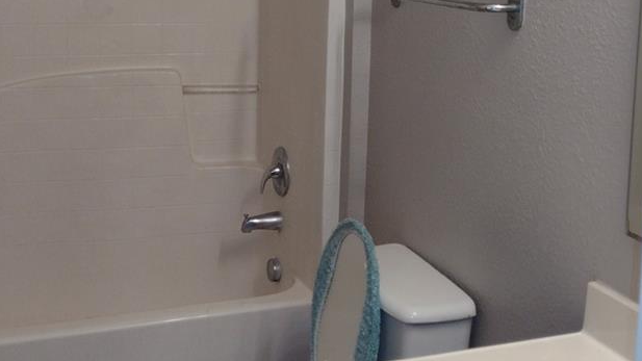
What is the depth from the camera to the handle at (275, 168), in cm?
335.0
